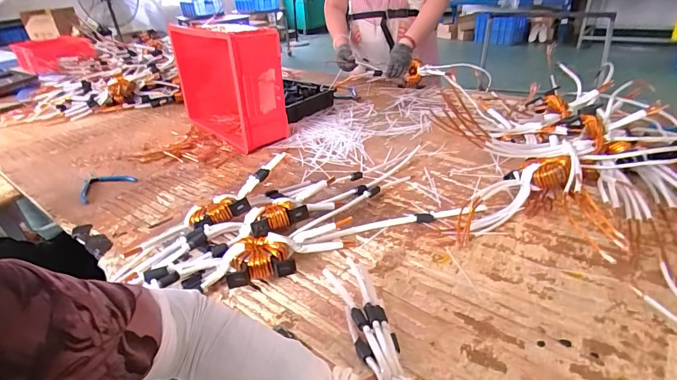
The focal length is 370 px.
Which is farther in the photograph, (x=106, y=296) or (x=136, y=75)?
(x=136, y=75)

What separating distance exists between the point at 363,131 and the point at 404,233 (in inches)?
17.96

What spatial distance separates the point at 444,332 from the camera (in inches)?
19.40

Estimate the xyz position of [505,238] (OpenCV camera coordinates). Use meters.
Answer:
(0.286, 0.083, 0.644)

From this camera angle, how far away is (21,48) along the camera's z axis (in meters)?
1.883

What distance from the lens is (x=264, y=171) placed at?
72.6 cm

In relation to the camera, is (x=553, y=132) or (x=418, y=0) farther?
(x=418, y=0)

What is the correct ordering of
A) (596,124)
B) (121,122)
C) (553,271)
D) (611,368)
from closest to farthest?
1. (611,368)
2. (553,271)
3. (596,124)
4. (121,122)

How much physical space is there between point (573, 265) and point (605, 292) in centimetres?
6.0

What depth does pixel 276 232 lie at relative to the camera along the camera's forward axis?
61.4 centimetres

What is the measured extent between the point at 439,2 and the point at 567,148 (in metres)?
0.828

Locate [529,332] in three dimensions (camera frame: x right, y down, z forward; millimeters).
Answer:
(248, 185, 486)

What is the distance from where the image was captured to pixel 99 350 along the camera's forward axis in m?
0.260

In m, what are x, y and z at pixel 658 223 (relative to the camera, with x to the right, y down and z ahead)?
(0.561, 0.059, 0.656)

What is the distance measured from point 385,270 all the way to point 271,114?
1.911 feet

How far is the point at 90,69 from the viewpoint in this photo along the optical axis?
141.3 cm

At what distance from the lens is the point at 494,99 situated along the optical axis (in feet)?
4.022

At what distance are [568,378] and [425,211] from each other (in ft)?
1.150

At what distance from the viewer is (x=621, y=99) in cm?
88.7

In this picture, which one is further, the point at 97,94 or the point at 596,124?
the point at 97,94

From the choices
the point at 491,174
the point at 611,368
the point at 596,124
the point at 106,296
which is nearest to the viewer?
the point at 106,296

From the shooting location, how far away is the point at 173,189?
854 millimetres

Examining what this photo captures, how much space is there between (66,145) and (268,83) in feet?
2.246
